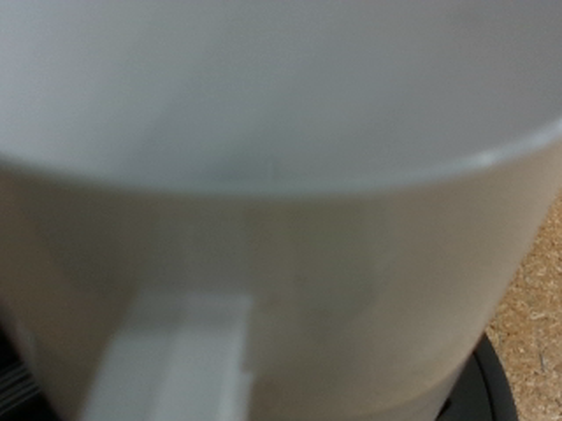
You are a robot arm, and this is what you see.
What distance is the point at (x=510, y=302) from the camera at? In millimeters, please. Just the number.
168

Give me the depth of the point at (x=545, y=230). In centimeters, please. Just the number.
19.2

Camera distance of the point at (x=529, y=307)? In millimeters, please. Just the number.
167

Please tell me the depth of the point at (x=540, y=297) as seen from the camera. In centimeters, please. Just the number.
17.0

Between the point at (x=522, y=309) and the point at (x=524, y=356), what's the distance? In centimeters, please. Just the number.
1.8

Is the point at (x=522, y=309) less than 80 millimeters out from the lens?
no

